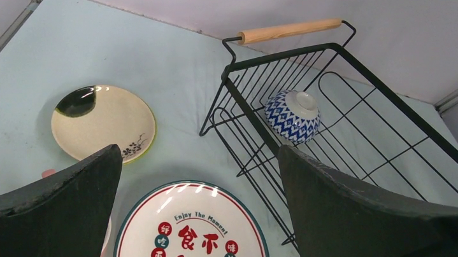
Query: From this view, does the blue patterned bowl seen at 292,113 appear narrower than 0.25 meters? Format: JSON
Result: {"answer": true}
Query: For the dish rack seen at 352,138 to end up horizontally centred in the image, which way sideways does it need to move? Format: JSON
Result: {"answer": "left"}
